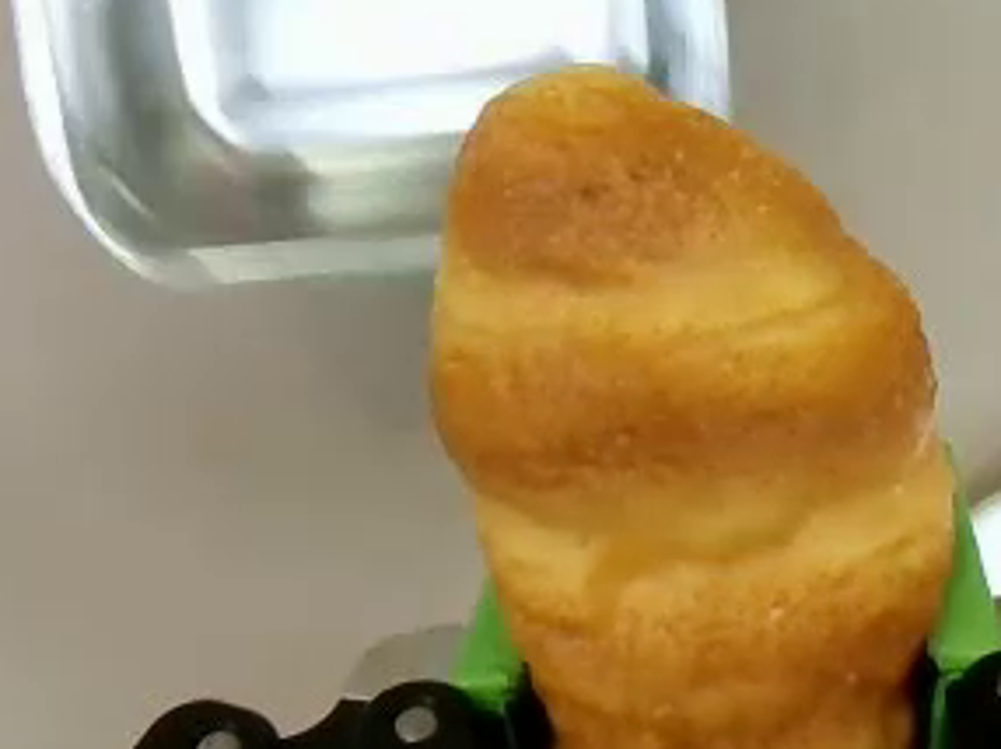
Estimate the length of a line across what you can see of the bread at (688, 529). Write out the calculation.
True span ≈ 4.2 cm
Edge pixels: (490, 571), (945, 475)
Span in the image = √((945 − 490)² + (571 − 475)²) = 465 px
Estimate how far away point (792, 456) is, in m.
0.103
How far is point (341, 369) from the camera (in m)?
0.296
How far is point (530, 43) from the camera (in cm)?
28.0
